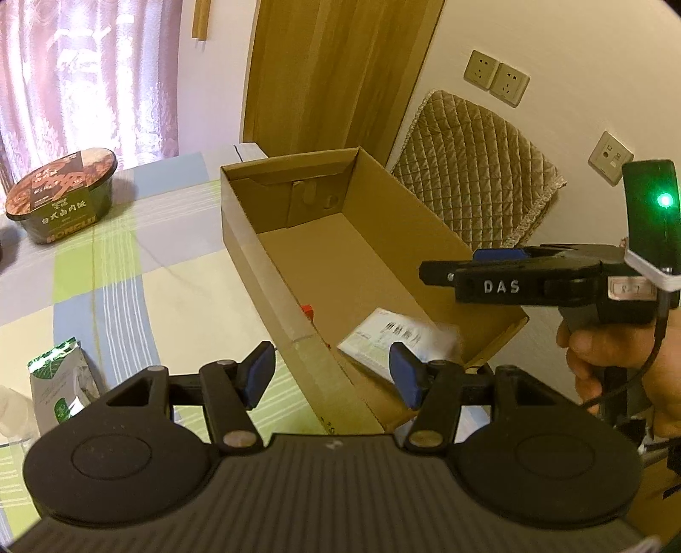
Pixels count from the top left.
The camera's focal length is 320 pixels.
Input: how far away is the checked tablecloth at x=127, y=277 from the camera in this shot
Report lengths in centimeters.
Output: 36.5 cm
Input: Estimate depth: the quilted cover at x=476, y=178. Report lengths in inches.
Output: 26.8 in
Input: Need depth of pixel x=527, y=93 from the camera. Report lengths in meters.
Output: 0.543 m
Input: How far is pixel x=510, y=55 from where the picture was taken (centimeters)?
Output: 53.0 cm
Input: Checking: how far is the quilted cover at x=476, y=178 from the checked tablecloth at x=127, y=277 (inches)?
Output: 28.7 in
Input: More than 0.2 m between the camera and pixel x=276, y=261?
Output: Yes
